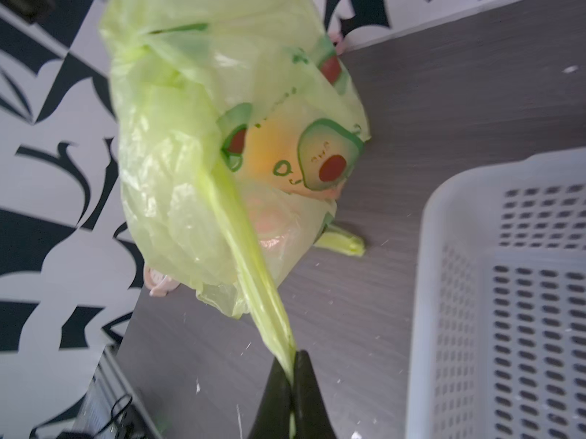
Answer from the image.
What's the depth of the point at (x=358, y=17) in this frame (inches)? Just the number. 16.5
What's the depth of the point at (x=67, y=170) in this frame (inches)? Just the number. 21.8
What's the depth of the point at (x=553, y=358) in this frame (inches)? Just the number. 7.6
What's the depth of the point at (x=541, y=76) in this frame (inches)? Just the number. 10.2
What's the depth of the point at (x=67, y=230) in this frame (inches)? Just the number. 22.3
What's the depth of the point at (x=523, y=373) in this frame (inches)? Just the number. 7.8
